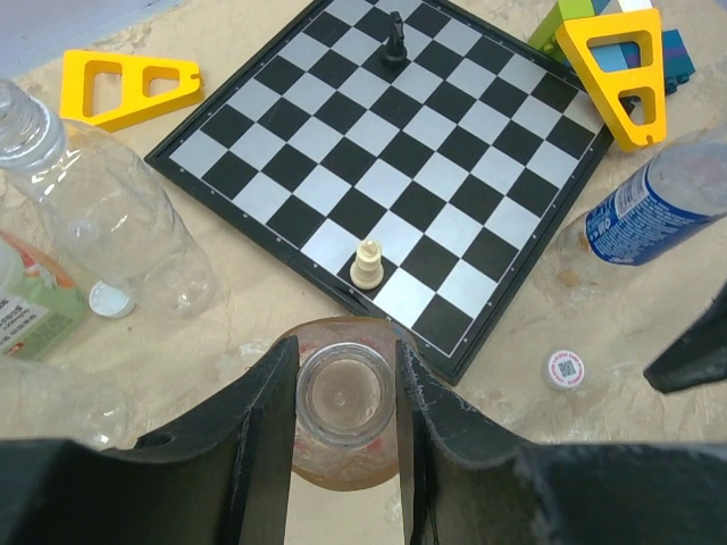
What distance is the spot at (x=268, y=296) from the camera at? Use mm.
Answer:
359 millimetres or so.
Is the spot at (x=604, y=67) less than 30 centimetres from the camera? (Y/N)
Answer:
N
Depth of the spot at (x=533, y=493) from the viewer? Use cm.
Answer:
The spot at (x=533, y=493) sits about 3.5 centimetres away.
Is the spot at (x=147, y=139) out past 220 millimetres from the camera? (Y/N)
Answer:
Y
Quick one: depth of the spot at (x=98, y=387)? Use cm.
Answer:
Roughly 32.7 centimetres from the viewpoint.
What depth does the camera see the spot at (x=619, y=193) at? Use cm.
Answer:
Approximately 27.5 centimetres.
